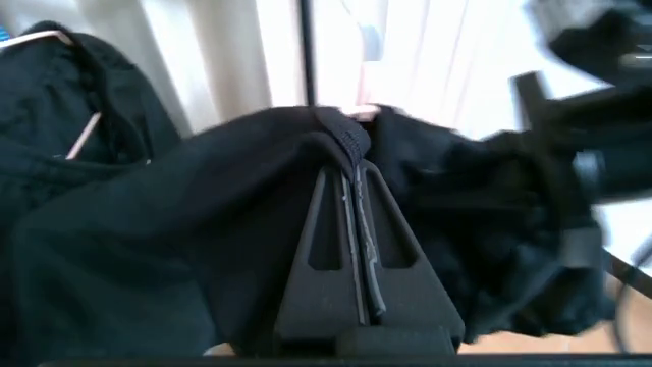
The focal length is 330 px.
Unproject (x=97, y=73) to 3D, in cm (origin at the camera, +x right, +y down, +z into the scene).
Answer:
(-28.3, -13.9, 41.1)

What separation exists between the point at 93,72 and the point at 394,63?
77.7cm

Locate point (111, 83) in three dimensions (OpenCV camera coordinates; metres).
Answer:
(-0.269, -0.129, 0.418)

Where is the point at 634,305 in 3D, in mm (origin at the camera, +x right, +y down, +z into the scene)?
(1133, 441, 1194)

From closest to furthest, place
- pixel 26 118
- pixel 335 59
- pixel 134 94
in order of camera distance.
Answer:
pixel 26 118 < pixel 134 94 < pixel 335 59

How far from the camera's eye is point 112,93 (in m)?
0.415

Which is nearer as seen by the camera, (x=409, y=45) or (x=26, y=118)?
(x=26, y=118)

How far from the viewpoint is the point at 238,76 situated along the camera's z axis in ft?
2.460

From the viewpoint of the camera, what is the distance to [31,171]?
29.6cm

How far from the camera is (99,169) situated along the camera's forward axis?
34.5cm

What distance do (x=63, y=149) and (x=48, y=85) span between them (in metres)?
0.074

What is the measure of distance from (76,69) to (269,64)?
42.2 cm

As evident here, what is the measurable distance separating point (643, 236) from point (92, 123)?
63.11 inches

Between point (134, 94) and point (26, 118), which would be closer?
point (26, 118)

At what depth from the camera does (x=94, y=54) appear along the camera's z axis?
40.9 cm

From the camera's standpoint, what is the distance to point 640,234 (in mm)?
1150

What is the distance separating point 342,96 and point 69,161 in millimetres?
721

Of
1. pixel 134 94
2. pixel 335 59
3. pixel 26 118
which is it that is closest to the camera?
pixel 26 118

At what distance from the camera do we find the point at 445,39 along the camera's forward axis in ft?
3.318

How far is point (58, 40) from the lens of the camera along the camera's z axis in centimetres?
38.3

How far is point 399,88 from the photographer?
1.044m

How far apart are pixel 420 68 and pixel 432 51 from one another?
0.061m

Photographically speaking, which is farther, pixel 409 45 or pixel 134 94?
pixel 409 45
